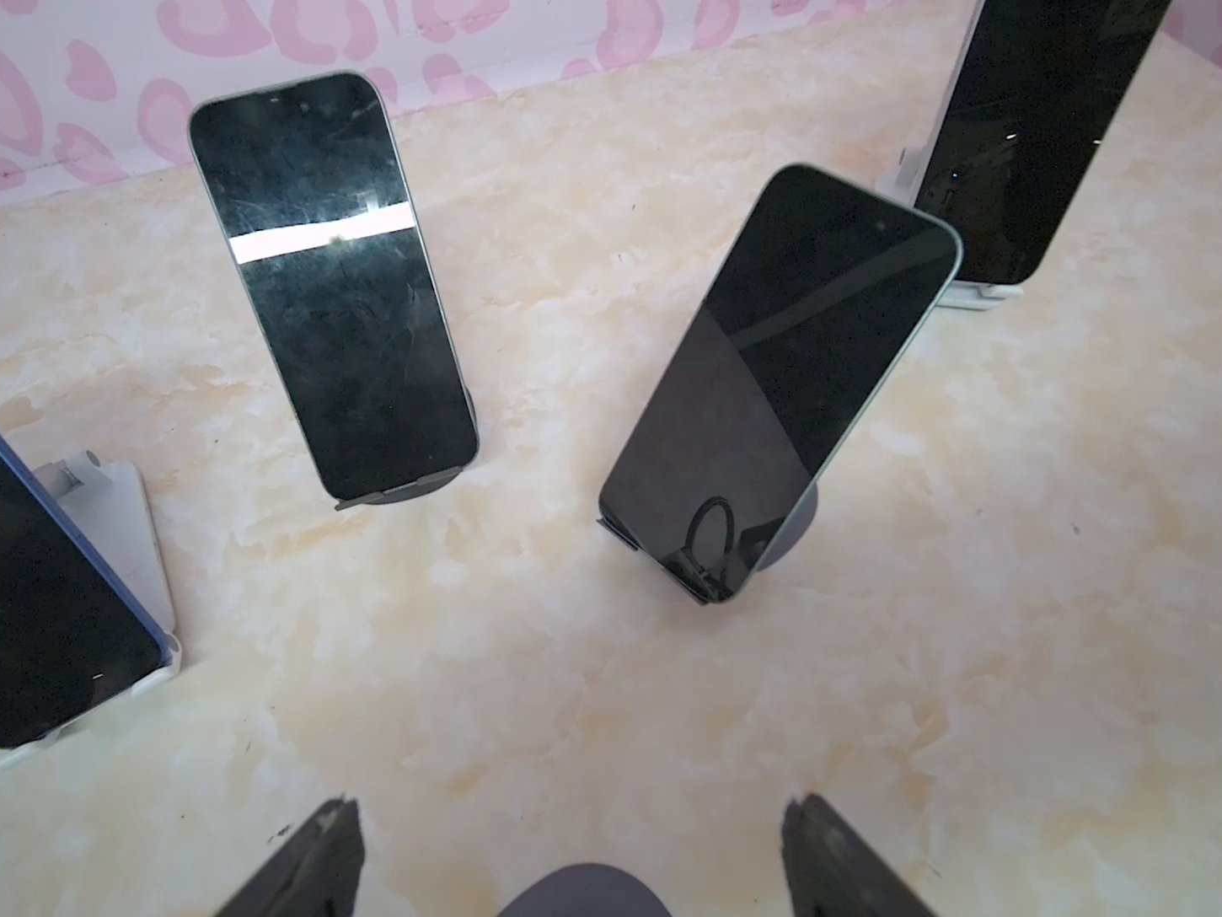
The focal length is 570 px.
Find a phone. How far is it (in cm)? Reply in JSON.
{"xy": [298, 163], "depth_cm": 21.2}
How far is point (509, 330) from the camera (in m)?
0.34
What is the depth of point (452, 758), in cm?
22.7
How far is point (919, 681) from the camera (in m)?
0.23
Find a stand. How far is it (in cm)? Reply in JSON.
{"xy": [96, 490], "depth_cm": 29.0}
